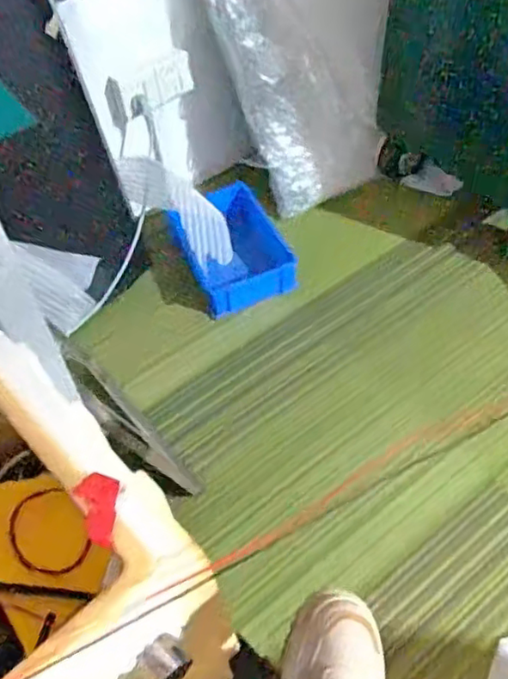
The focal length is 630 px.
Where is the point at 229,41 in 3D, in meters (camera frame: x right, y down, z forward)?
(-0.048, -0.591, 1.277)

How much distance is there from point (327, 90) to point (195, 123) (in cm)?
32.4

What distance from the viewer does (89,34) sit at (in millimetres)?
1196

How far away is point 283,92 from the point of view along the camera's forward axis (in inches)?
53.59

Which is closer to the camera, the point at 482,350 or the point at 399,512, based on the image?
the point at 399,512

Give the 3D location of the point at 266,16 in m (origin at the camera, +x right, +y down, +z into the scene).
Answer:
(0.027, -0.663, 1.323)

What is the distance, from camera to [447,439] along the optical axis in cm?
107.0

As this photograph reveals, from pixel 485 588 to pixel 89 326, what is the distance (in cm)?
85.6

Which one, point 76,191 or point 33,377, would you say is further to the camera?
point 76,191

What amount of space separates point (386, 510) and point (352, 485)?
0.067 metres

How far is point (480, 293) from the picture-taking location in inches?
50.81

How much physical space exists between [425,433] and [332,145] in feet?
2.645

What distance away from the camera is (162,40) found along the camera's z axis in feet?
4.339

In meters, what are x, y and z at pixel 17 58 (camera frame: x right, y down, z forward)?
(-0.400, -0.476, 1.089)

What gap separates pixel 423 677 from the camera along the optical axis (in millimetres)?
844

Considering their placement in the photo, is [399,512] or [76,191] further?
[76,191]

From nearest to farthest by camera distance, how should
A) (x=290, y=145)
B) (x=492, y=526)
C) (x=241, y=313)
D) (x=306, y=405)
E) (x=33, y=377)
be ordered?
(x=33, y=377), (x=492, y=526), (x=306, y=405), (x=241, y=313), (x=290, y=145)

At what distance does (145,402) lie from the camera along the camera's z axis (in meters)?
1.144

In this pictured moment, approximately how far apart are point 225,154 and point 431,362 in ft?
2.351

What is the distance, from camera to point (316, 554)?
0.959 metres

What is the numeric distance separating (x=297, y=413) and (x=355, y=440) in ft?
0.373

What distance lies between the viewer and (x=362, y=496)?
3.346 feet

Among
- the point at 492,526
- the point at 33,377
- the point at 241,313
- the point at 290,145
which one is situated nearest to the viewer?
the point at 33,377
